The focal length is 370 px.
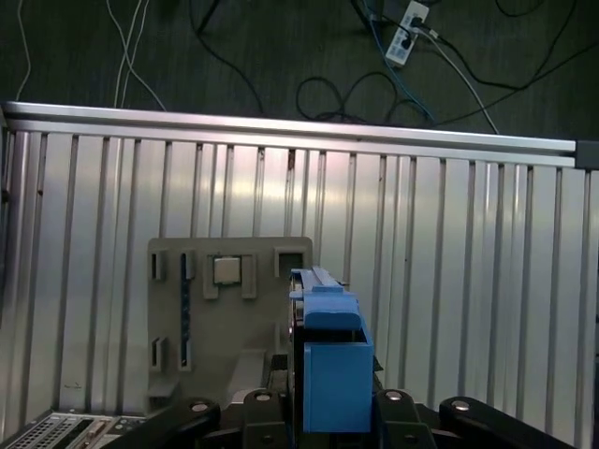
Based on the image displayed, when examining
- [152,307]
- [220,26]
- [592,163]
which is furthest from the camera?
[220,26]

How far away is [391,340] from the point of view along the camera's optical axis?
0.481m

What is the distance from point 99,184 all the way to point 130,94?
1.000m

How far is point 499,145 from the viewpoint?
0.490 m

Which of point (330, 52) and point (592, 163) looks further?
point (330, 52)

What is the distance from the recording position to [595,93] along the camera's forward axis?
1.381 m

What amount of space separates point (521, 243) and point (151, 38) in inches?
53.74

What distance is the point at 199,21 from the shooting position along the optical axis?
1323 mm

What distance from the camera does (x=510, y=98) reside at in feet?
4.483

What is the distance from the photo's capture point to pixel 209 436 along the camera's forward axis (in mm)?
98

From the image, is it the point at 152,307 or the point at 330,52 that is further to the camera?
the point at 330,52

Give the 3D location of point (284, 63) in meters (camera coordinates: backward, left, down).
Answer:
(-1.326, 0.047, -0.594)

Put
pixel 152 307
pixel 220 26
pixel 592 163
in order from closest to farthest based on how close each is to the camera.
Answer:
pixel 152 307, pixel 592 163, pixel 220 26

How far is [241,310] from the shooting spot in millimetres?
466

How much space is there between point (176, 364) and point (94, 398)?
0.379 feet

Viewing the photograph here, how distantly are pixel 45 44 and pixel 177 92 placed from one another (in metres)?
0.512

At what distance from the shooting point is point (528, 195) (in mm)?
496

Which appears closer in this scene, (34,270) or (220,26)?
(34,270)

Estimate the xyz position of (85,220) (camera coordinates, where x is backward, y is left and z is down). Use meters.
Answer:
(-0.472, 0.271, -0.011)

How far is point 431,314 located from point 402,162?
203 mm

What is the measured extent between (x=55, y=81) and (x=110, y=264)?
1.202 m

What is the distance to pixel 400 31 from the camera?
4.349 feet

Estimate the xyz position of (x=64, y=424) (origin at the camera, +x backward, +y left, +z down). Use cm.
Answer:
(-43.0, 27.3, 22.9)
